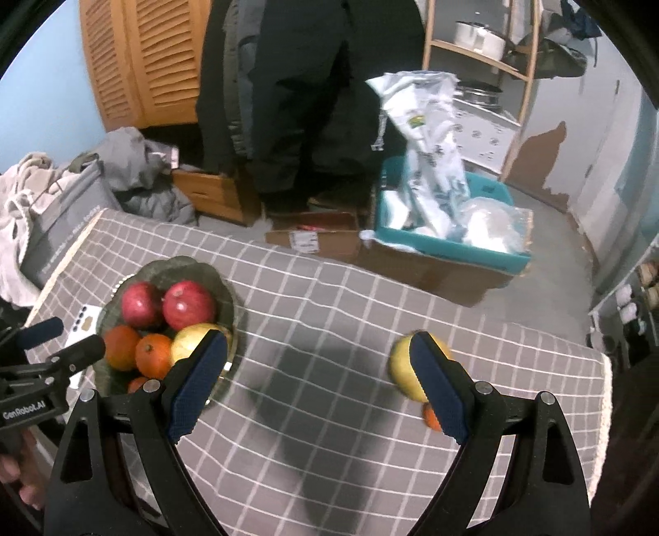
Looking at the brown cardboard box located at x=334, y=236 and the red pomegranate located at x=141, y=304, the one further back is the brown cardboard box.
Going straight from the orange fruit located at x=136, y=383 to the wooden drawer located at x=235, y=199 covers 0.70 m.
